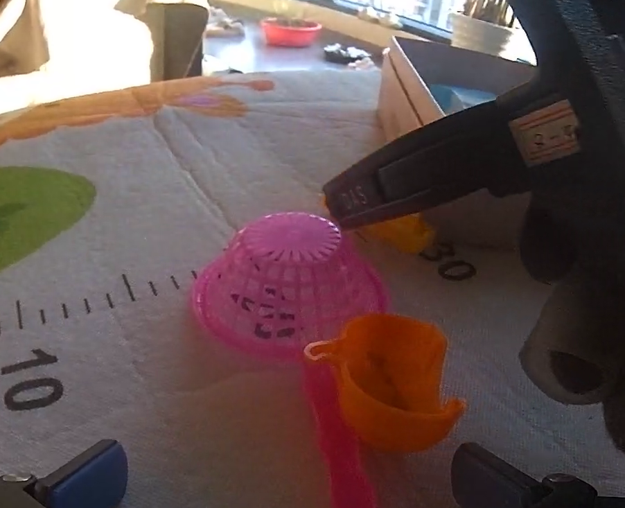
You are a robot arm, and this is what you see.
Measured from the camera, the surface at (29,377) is 17.1 centimetres away.
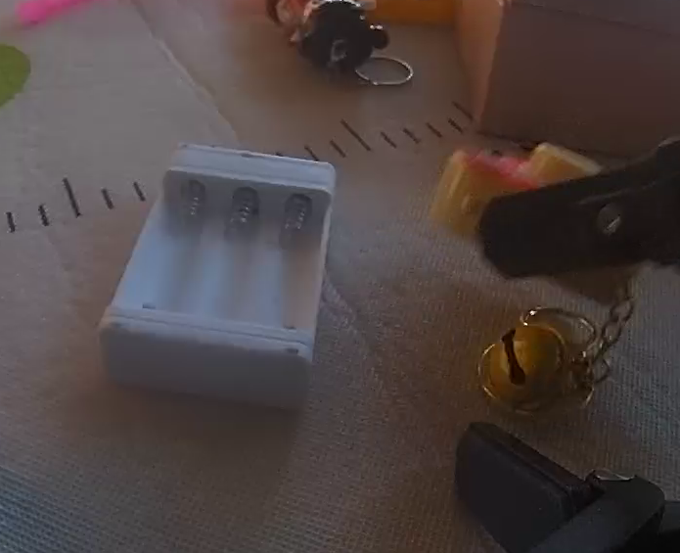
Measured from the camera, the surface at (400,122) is 26.7 centimetres away.
